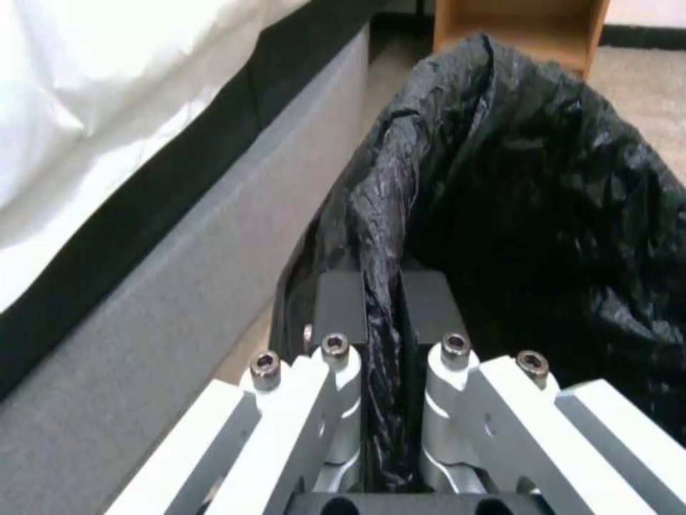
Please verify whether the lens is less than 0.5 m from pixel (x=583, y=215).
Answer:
Yes
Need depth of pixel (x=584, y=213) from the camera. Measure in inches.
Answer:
About 7.6 in from the camera.
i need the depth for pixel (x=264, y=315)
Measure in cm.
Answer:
56.3 cm, roughly.
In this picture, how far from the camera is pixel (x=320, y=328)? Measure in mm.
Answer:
The depth is 100 mm.
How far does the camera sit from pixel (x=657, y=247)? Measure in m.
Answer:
I'd say 0.182 m.
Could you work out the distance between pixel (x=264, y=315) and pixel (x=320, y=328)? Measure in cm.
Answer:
~48.1 cm
